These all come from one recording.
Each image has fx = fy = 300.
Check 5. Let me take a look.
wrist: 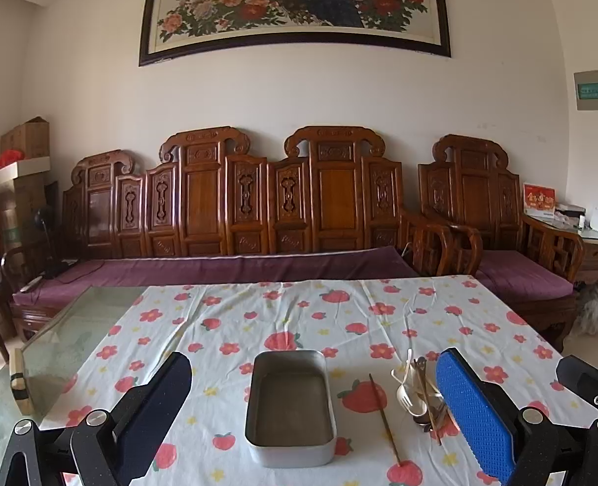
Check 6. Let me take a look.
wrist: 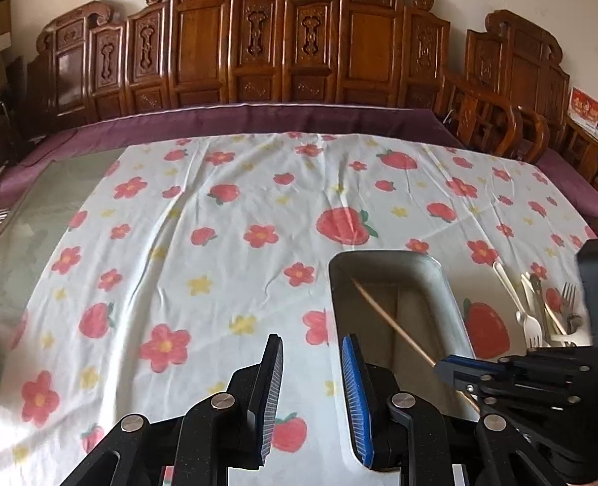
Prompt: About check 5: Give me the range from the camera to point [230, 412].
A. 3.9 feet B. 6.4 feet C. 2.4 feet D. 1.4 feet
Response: D

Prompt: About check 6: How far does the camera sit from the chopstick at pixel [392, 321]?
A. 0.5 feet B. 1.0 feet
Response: B

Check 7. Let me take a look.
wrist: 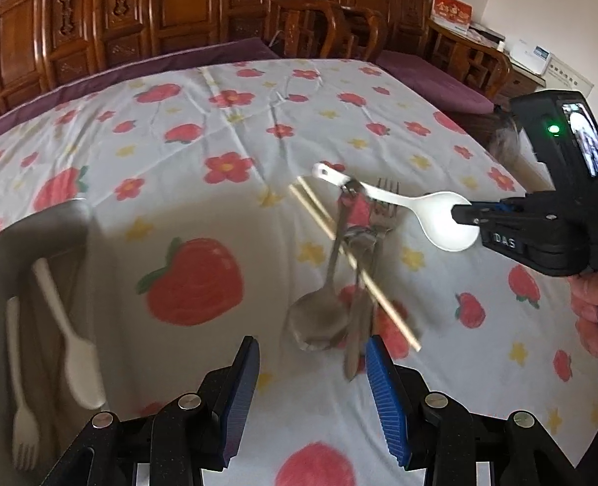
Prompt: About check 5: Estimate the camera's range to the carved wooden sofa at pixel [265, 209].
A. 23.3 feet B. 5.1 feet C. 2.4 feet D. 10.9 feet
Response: B

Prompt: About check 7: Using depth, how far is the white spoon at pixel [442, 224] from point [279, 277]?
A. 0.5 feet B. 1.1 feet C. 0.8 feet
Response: A

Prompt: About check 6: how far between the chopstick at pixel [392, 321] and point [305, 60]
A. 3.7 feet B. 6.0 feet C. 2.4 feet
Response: A

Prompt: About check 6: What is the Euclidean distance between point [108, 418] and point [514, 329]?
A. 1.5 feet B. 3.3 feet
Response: A

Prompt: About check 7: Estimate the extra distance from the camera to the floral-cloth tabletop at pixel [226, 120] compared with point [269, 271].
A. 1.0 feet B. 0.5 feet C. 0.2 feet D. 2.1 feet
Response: B

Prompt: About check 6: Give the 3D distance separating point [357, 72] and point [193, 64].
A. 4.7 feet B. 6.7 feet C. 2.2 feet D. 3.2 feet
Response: C

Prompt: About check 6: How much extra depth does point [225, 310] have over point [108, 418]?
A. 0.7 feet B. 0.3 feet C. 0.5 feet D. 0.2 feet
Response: B

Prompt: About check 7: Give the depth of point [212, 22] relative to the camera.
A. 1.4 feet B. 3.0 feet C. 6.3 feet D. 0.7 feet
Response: B

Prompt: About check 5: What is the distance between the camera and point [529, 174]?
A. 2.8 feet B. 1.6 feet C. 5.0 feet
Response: C

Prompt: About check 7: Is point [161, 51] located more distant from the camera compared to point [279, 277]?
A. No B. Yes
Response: B

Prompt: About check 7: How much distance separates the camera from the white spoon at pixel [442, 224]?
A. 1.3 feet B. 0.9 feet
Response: B

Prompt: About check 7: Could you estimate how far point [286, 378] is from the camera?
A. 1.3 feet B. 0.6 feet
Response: B

